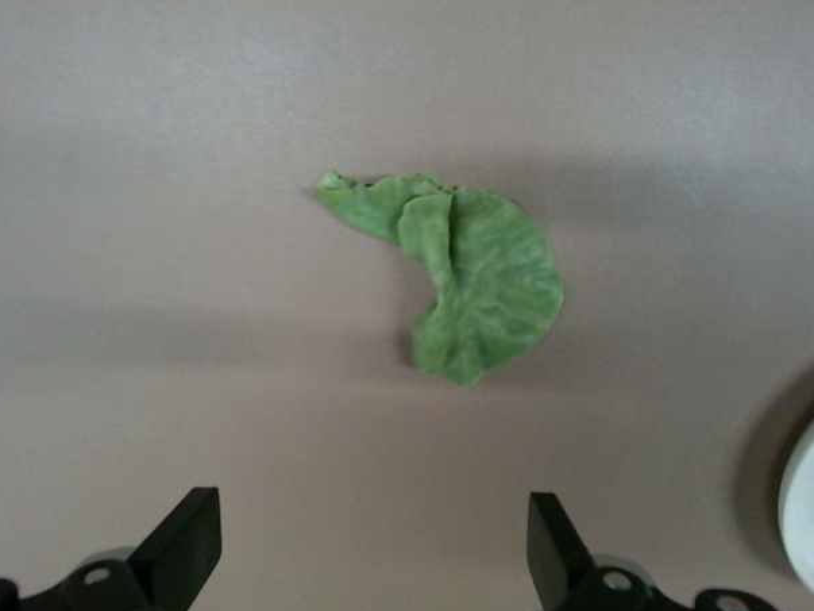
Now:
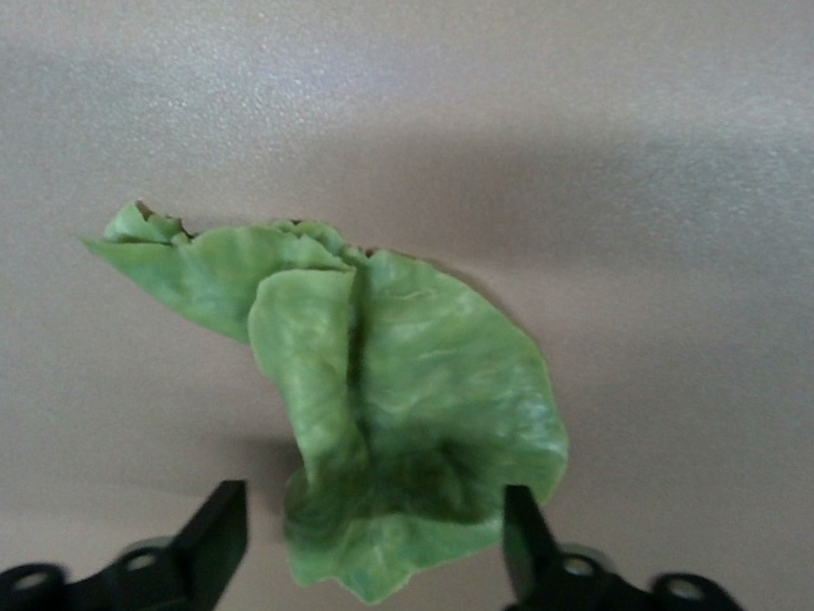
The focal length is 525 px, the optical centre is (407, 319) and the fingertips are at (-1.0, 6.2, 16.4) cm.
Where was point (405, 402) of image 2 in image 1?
[477, 265]
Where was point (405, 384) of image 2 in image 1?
[478, 255]
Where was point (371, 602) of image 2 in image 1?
[461, 387]
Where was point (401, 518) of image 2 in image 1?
[476, 337]
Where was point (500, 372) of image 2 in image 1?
[525, 248]
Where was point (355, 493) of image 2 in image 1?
[453, 319]
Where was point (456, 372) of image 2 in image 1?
[503, 248]
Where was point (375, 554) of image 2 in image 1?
[463, 360]
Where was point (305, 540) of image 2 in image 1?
[429, 347]
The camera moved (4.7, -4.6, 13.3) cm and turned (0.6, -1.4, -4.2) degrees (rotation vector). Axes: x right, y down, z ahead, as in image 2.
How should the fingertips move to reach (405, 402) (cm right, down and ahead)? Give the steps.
Match in image 1: (477, 265)
Lens distortion: small
Without the rotation = (477, 265) rotated by (-0.6, 1.4, 4.2) degrees = (494, 276)
Parallax in y = 276 - 402 = -126 px
Pixels from centre = 276 - 319 = -43 px
Depth = (focal length × move down - pixels from centre × move ahead) / parallax = (525 × (-4.6) - (-43) × 13.3) / (-126) = (-2415 - (-571.9)) / (-126) = -1843.1 / (-126) = 14.6 cm
Right of the camera = (x - centre x) × depth / focal length = (405 - 407) × 14.6 / 525 = -0.1 cm
Down from the camera = (y - centre y) × depth / focal length = (402 - 319) × 14.6 / 525 = 2.3 cm
Offset = (right, down, depth) - fingertips = (-0.1, 2.3, 14.6) - (-1.0, 6.2, 16.4) = (0.9, -3.9, -1.8) cm
Would closing now pinch that exact spot? no
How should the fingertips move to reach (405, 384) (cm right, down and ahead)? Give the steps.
Match in image 1: (478, 255)
Lens distortion: small
Without the rotation = (478, 255) rotated by (-0.6, 1.4, 4.2) degrees = (495, 266)
Parallax in y = 266 - 384 = -118 px
Pixels from centre = 266 - 319 = -53 px
Depth = (focal length × move down - pixels from centre × move ahead) / parallax = (525 × (-4.6) - (-53) × 13.3) / (-118) = (-2415 - (-704.9)) / (-118) = -1710.1 / (-118) = 14.5 cm
Right of the camera = (x - centre x) × depth / focal length = (405 - 407) × 14.5 / 525 = -0.1 cm
Down from the camera = (y - centre y) × depth / focal length = (384 - 319) × 14.5 / 525 = 1.8 cm
Offset = (right, down, depth) - fingertips = (-0.1, 1.8, 14.5) - (-1.0, 6.2, 16.4) = (0.9, -4.4, -1.9) cm
Would closing now pinch that exact spot? no
